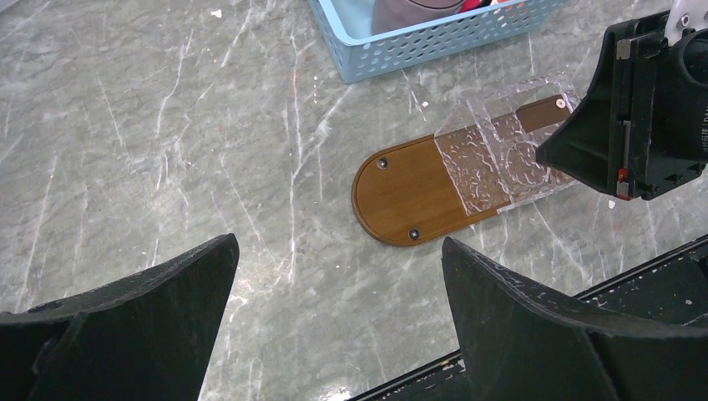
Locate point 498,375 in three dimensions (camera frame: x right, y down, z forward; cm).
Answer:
(3.7, 4.4, 9.2)

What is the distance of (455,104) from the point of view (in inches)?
16.47

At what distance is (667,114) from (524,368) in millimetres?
190

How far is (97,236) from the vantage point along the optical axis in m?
0.337

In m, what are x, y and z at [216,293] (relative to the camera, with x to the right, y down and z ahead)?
(-0.049, 0.032, 0.128)

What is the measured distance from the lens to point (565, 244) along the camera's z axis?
394 millimetres

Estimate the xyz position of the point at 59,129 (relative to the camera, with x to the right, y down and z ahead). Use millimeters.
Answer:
(-293, -74, 356)

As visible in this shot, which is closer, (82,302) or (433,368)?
(82,302)

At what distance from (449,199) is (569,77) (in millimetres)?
250

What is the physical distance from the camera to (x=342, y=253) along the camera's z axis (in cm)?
36.1

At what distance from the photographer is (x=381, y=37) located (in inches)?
13.04

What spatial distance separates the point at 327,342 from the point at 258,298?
3.06 inches

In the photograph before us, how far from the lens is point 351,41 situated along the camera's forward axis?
32.5cm

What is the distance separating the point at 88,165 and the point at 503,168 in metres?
0.416

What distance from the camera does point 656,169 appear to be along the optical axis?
0.201m

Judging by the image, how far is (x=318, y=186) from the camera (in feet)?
1.229

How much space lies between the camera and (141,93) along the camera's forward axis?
37.5 centimetres

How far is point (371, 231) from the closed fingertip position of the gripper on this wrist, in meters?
0.195

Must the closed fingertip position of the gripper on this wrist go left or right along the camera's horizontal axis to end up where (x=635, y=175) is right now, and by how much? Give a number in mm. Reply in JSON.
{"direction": "right", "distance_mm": 168}

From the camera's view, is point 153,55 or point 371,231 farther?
point 153,55

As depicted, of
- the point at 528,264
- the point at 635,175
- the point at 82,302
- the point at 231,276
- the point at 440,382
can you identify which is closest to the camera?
the point at 82,302

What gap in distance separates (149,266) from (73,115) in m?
0.175

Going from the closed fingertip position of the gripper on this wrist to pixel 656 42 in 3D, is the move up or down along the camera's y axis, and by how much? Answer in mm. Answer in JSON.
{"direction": "up", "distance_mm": 98}

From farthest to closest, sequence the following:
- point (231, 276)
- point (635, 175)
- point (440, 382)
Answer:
point (440, 382) > point (635, 175) > point (231, 276)

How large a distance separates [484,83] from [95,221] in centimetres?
44.3

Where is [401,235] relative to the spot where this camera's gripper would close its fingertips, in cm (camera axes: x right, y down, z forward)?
(5.2, 1.4, 19.6)

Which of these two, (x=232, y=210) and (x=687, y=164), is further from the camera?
(x=232, y=210)
